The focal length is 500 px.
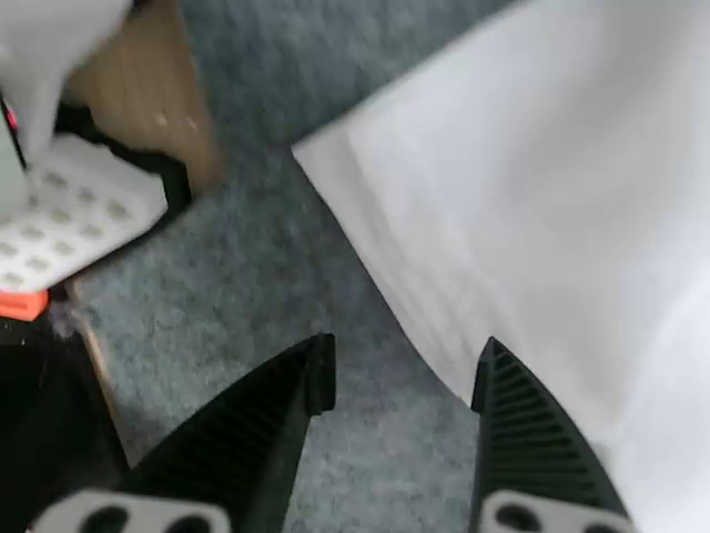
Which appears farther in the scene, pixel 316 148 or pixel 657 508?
pixel 657 508

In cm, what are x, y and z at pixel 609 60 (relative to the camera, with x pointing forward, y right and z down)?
(12.6, 6.1, -5.2)

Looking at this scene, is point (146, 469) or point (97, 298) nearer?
point (146, 469)

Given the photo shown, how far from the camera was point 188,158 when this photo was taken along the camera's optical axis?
14.6 centimetres

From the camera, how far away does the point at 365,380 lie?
0.185 m

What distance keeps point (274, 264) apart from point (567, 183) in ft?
0.301

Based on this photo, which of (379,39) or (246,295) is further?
(246,295)

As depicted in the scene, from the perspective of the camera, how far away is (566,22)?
0.399ft

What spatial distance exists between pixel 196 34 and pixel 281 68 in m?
0.022

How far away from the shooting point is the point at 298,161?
14.3 cm

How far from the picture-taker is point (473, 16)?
0.399ft

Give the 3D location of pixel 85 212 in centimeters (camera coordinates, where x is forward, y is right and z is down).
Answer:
(14.3, -8.0, -1.5)

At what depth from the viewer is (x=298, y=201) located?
0.150 m

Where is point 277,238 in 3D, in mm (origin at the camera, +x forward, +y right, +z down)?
(156, -28, -9)

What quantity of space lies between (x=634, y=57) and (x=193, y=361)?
0.168 metres

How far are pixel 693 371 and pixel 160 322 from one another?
0.186m

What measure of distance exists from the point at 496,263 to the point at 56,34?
13.2 centimetres

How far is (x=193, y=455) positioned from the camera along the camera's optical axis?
0.286ft

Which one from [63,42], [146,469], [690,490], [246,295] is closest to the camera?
[146,469]

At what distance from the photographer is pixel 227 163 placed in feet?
0.473

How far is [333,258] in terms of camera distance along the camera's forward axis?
159 millimetres

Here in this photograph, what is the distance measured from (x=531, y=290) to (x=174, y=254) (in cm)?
11.5

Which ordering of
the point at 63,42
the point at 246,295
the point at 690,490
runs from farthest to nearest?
the point at 690,490
the point at 246,295
the point at 63,42
